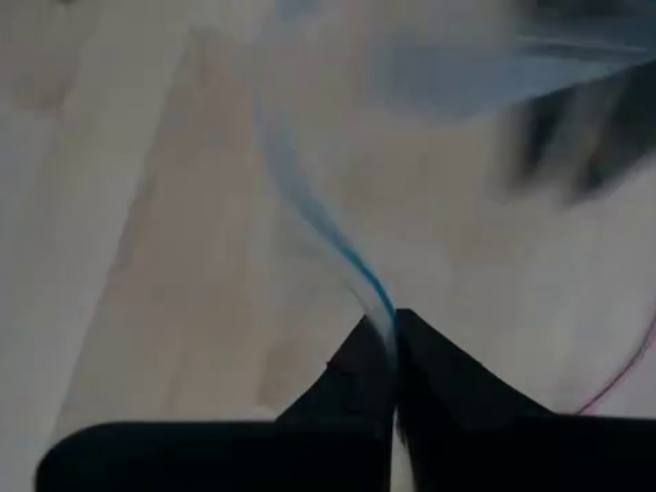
(1) Figure out whether pixel [632, 82] or pixel [122, 49] is nearer the camera.
Solution: Pixel [122, 49]
(2) Camera-to-pixel [250, 405] range? (Unit: m)
Solution: Roughly 0.228 m
(3) Depth to pixel [21, 156], please. (Unit: m)
Solution: Roughly 0.211 m
(4) Distance of pixel [213, 196] from the lens? (Unit: m)
Solution: Roughly 0.226 m
(5) Work out how far pixel [88, 334] is from the camera's viewpoint. (Unit: m)
Solution: Roughly 0.215 m
(6) What is the depth value of pixel [75, 365]? (Unit: m)
Solution: Roughly 0.213 m
